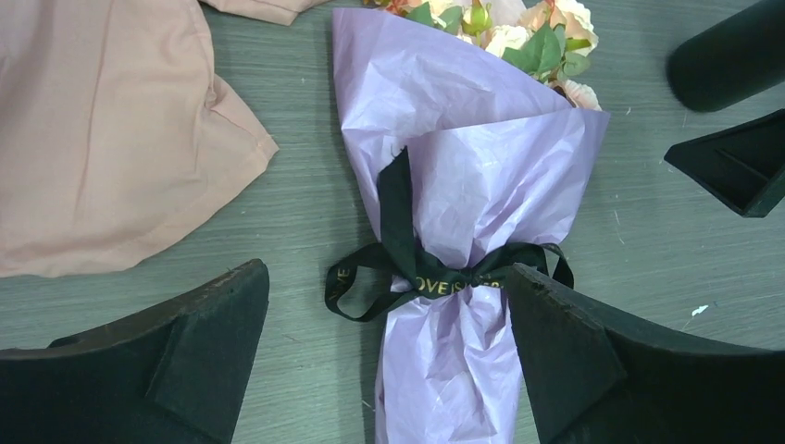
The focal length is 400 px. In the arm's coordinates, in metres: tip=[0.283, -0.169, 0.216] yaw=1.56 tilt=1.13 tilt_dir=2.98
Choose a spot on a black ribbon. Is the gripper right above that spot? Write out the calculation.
Black ribbon: at (396, 256)
Where the gripper would land: (315, 298)
Gap right in the image ≈ 0.049 m
Gap up in the image ≈ 0.028 m
Image right, in the arm's axes = (cos(yaw), sin(yaw)) = (cos(1.56), sin(1.56)) = (0.011, 1.000)
Image up, in the arm's axes = (-sin(yaw), cos(yaw)) = (-1.000, 0.011)
Move = gap right × image right + gap up × image up = 0.049 × (0.011, 1.000) + 0.028 × (-1.000, 0.011) = (-0.027, 0.049) m
New position = tip + move = (0.283, -0.169) + (-0.027, 0.049) = (0.256, -0.120) m
Length of the move = √((-0.027)² + 0.049²) = 0.056 m
Lined up (within 0.02 m)? 0.056 ≥ 0.02, so no
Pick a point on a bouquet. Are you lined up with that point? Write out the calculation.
Bouquet: at (472, 142)
Where the gripper would land: (315, 298)
Gap right in the image ≈ 0.085 m
Gap up in the image ≈ 0.100 m
Image right, in the arm's axes = (cos(yaw), sin(yaw)) = (cos(1.56), sin(1.56)) = (0.011, 1.000)
Image up, in the arm's axes = (-sin(yaw), cos(yaw)) = (-1.000, 0.011)
Move = gap right × image right + gap up × image up = 0.085 × (0.011, 1.000) + 0.100 × (-1.000, 0.011) = (-0.099, 0.086) m
New position = tip + move = (0.283, -0.169) + (-0.099, 0.086) = (0.184, -0.083) m
Length of the move = √((-0.099)² + 0.086²) = 0.131 m
Lined up (within 0.02 m)? 0.131 ≥ 0.02, so no
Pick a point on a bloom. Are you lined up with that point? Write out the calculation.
Bloom: at (508, 36)
Where the gripper would land: (315, 298)
Gap right in the image ≈ 0.150 m
Gap up in the image ≈ 0.229 m
Image right, in the arm's axes = (cos(yaw), sin(yaw)) = (cos(1.56), sin(1.56)) = (0.011, 1.000)
Image up, in the arm's axes = (-sin(yaw), cos(yaw)) = (-1.000, 0.011)
Move = gap right × image right + gap up × image up = 0.150 × (0.011, 1.000) + 0.229 × (-1.000, 0.011) = (-0.227, 0.153) m
New position = tip + move = (0.283, -0.169) + (-0.227, 0.153) = (0.056, -0.016) m
Length of the move = √((-0.227)² + 0.153²) = 0.274 m
Lined up (within 0.02 m)? 0.274 ≥ 0.02, so no
